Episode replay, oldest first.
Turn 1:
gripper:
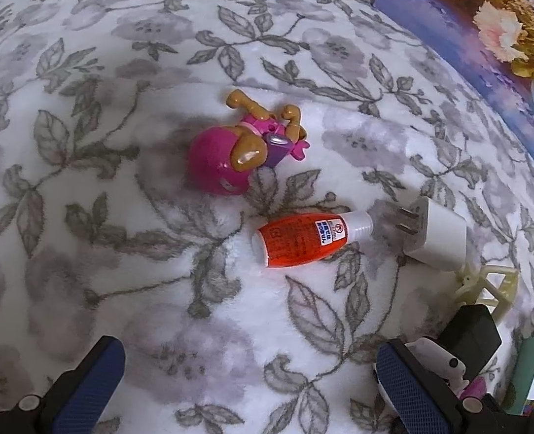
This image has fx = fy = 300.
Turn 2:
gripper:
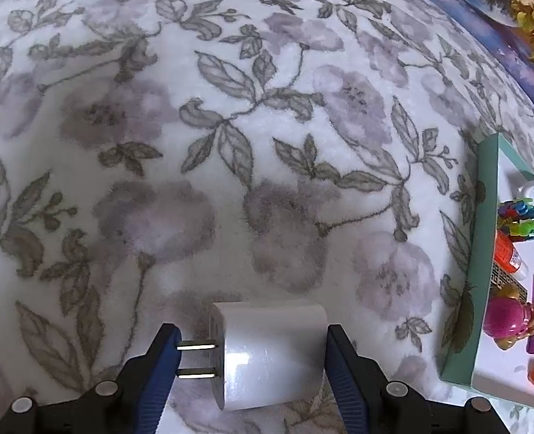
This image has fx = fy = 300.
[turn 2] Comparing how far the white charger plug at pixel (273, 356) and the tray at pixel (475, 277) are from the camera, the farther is the tray.
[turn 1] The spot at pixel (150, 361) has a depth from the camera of 13.8 centimetres.
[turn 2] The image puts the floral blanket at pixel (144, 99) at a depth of 16.8 centimetres.
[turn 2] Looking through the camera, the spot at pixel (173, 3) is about 19.7 centimetres away.
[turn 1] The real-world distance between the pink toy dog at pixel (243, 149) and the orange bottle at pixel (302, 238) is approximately 5.6 centimetres.
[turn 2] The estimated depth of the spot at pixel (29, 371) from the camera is 10.9 centimetres.
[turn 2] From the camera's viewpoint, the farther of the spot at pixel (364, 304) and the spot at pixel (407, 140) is the spot at pixel (407, 140).
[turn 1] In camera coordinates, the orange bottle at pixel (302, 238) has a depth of 16.2 centimetres.
